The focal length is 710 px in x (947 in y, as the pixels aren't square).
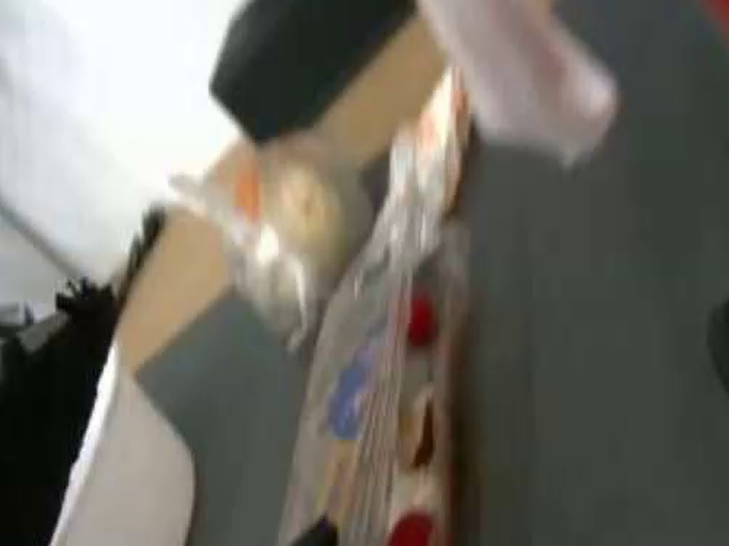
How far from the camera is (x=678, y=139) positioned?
351mm

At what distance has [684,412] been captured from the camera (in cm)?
27.6

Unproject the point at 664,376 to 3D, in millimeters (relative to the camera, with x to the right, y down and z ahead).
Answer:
(122, 32, 291)

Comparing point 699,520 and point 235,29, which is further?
point 235,29

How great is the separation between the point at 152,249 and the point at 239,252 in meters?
0.54

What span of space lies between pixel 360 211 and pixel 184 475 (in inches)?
7.72

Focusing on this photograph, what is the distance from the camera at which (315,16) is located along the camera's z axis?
674 millimetres

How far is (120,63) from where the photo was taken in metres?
0.92

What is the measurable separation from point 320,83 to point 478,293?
0.36 meters

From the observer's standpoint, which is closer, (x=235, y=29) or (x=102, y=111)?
(x=235, y=29)

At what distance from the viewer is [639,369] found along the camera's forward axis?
30.2 cm

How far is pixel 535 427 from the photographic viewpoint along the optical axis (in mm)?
327

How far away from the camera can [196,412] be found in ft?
1.97

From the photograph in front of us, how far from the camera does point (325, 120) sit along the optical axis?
0.72 metres

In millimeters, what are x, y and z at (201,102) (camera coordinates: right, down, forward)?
(-213, -167, 933)

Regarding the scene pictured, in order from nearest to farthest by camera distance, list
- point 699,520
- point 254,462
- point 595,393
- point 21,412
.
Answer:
point 21,412, point 699,520, point 595,393, point 254,462

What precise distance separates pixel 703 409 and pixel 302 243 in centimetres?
27.3

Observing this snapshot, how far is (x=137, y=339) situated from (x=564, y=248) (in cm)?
60.6

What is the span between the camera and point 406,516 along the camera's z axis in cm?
31.9

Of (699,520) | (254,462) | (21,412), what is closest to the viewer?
(21,412)

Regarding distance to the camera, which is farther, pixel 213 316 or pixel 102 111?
pixel 102 111

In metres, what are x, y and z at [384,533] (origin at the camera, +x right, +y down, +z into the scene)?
(0.009, 0.089, 0.321)

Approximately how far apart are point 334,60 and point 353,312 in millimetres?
323
